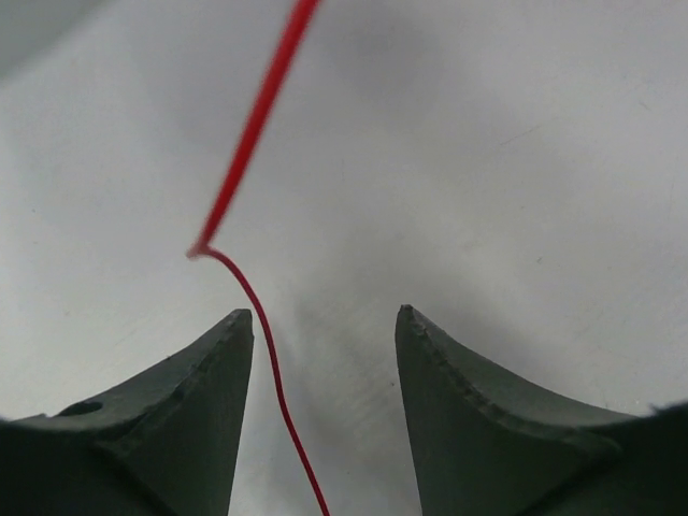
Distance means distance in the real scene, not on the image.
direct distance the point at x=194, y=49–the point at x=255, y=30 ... 3.2cm
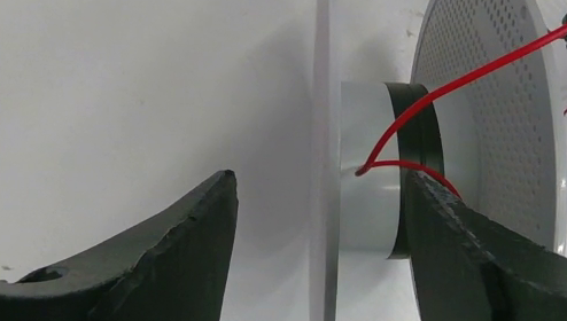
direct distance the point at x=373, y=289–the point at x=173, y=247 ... 26.4cm
